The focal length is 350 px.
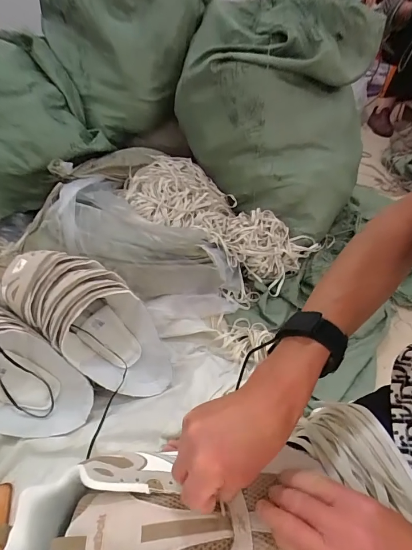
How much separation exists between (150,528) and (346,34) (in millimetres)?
1196

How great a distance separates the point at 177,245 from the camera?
2.824 ft

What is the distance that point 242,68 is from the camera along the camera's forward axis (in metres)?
0.925

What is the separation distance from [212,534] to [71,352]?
57.8cm

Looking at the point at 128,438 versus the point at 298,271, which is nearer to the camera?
the point at 128,438

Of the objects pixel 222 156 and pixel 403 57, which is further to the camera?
pixel 403 57

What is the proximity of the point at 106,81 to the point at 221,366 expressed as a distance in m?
0.965

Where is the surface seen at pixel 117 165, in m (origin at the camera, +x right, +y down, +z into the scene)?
(-0.275, -0.338, 1.130)

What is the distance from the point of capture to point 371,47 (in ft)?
3.337

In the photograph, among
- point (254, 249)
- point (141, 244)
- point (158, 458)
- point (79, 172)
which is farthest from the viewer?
point (79, 172)

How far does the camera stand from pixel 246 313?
3.089 ft

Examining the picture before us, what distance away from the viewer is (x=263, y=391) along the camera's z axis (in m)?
0.263

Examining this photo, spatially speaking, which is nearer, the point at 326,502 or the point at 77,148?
the point at 326,502

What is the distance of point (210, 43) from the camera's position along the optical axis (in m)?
1.012

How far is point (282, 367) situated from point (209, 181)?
924 mm

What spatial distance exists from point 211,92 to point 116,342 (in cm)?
74.2

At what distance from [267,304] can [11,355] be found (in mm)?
619

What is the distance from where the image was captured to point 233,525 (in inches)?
9.89

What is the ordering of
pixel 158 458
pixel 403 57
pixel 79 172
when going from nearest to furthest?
pixel 158 458 < pixel 79 172 < pixel 403 57

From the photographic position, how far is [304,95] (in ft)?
3.370

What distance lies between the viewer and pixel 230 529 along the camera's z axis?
25.2 cm

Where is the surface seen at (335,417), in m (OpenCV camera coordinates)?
(0.131, 0.144, 0.332)

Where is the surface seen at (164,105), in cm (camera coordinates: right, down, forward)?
(-13.3, -54.4, 118.4)
